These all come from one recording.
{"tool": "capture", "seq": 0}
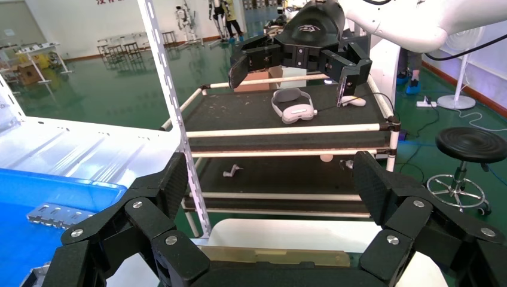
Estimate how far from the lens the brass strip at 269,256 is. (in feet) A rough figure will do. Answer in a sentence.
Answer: Seen from the camera, the brass strip at 269,256 lies at a depth of 2 ft.
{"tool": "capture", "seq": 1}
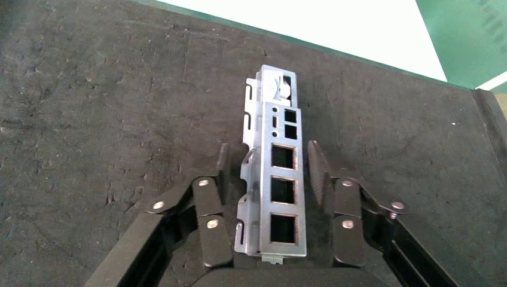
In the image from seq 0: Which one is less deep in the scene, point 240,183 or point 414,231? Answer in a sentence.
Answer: Looking at point 240,183 and point 414,231, what sits nearer the lens is point 414,231.
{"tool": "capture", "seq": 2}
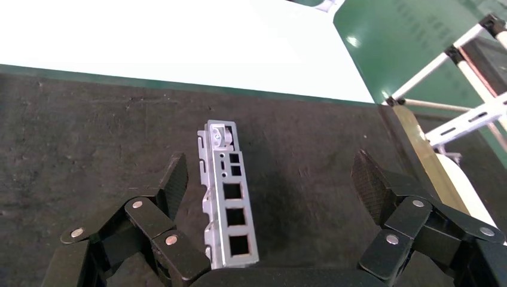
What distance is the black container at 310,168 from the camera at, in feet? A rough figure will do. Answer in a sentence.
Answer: The image puts the black container at 310,168 at a depth of 1 ft.
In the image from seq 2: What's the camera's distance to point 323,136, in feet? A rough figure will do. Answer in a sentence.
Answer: Seen from the camera, point 323,136 lies at a depth of 1 ft.
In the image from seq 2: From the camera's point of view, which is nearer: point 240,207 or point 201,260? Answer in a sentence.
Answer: Of point 240,207 and point 201,260, the lower depth value goes to point 201,260.
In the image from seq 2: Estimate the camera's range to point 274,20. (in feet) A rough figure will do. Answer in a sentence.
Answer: The camera is separated from point 274,20 by 2 ft.
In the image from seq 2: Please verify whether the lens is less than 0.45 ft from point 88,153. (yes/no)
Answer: No
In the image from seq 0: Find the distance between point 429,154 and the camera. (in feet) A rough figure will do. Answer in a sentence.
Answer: The depth of point 429,154 is 7 ft.
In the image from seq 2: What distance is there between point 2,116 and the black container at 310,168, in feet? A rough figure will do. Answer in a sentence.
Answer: As the crow flies, point 2,116 to the black container at 310,168 is 1 ft.
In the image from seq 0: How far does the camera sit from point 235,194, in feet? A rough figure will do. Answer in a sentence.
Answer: Point 235,194 sits 5 ft from the camera.
